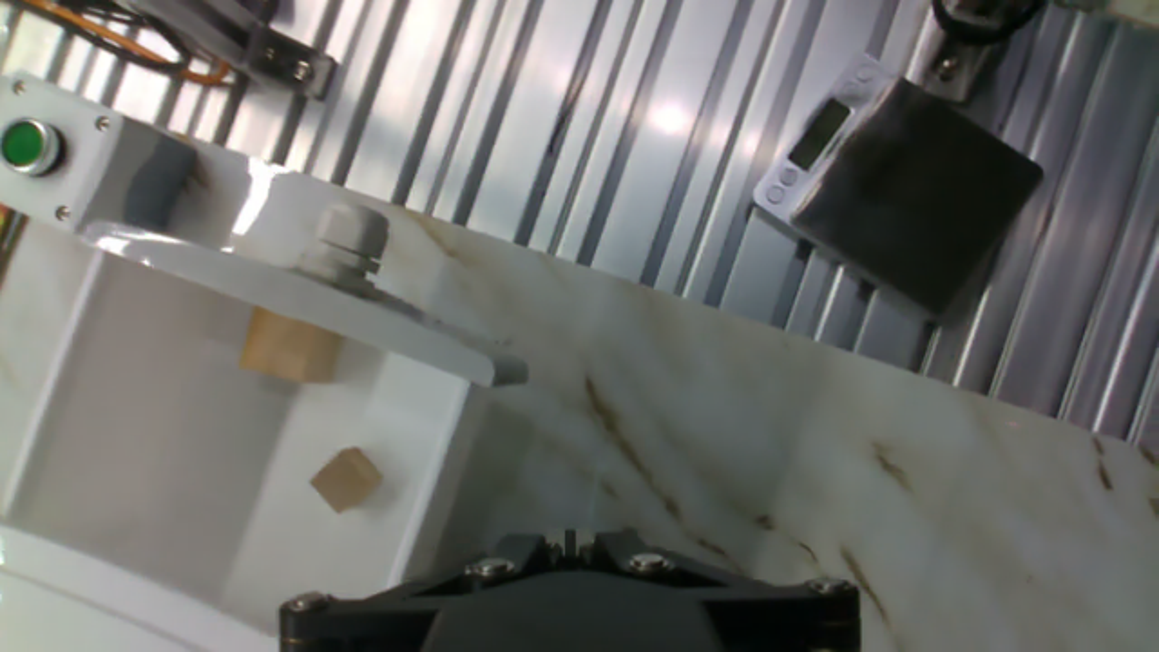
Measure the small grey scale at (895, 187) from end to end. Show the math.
Physical size ≈ 12.2 cm
Endpoints: (806, 129), (990, 251)
Size in pixels = √((990 − 806)² + (251 − 129)²) = 221 px
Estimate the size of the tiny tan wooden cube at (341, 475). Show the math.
Physical size ≈ 2.3 cm
Endpoints: (329, 462), (364, 498)
Size in pixels = √((364 − 329)² + (498 − 462)²) = 50 px
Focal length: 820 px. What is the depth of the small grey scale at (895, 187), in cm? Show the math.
Depth = focal length × physical size / size in pixels = 820 × 12.2 / 221 = 45.3 cm
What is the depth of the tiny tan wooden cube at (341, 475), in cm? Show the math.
Depth = focal length × physical size / size in pixels = 820 × 2.3 / 50 = 37.7 cm
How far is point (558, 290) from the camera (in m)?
0.486
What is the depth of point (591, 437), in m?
0.480
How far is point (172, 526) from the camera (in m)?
0.388
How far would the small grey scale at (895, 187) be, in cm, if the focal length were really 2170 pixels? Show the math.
Depth = focal length × physical size / size in pixels = 2170 × 12.2 / 221 = 119.8 cm
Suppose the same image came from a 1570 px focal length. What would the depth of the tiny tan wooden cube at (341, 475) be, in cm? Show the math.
Depth = focal length × physical size / size in pixels = 1570 × 2.3 / 50 = 72.2 cm
